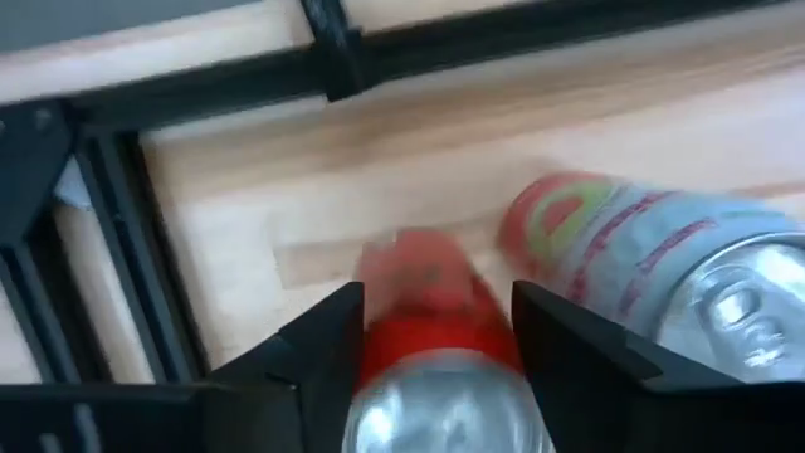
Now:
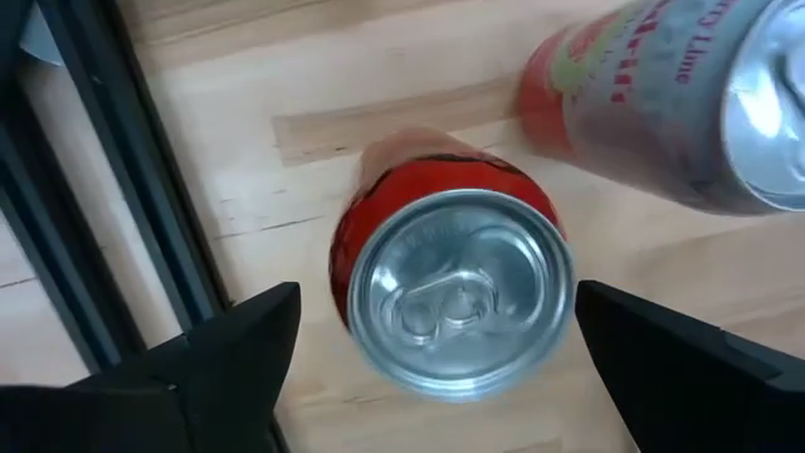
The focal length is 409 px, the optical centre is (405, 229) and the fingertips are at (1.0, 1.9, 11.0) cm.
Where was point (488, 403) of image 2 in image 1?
out of view
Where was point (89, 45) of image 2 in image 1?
[114, 190]
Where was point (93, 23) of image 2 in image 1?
[120, 171]
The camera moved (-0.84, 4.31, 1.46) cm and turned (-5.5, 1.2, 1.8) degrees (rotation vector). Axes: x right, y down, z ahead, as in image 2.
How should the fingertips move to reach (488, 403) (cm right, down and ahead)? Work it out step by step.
In image 1: out of view, so can't triangulate
Depth ≈ 24.9 cm
Right of the camera = (x − centre x) × depth ÷ focal length = (488 − 405) × 24.9 ÷ 409 = 5.1 cm
Down from the camera = (y − centre y) × depth ÷ focal length = (403 − 229) × 24.9 ÷ 409 = 10.6 cm
Offset = (right, down, depth) − fingertips = (5.1, 10.6, 24.9) − (1.0, 1.9, 11.0) = (4.1, 8.7, 13.9) cm
Would closing now pinch that exact spot? no
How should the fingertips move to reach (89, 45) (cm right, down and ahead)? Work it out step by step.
In image 1: (114, 190)
Lens distortion: small
Without the rotation = (114, 190) rotated by (5.5, -1.2, -1.8) degrees = (95, 159)
Parallax in y = 159 − 45 = 114 px
Pixels from centre = 159 − 229 = -70 px
Depth = (focal length × move down − pixels from centre × move ahead) ÷ parallax = (409 × 4.31 − (-70) × 1.46) ÷ 114 = (1762.79 − (-102.2)) ÷ 114 = 1864.99 ÷ 114 = 16.4 cm
Right of the camera = (x − centre x) × depth ÷ focal length = (89 − 405) × 16.4 ÷ 409 = -12.7 cm
Down from the camera = (y − centre y) × depth ÷ focal length = (45 − 229) × 16.4 ÷ 409 = -7.4 cm
Offset = (right, down, depth) − fingertips = (-12.7, -7.4, 16.4) − (1.0, 1.9, 11.0) = (-13.7, -9.3, 5.4) cm
Would closing now pinch that exact spot? no
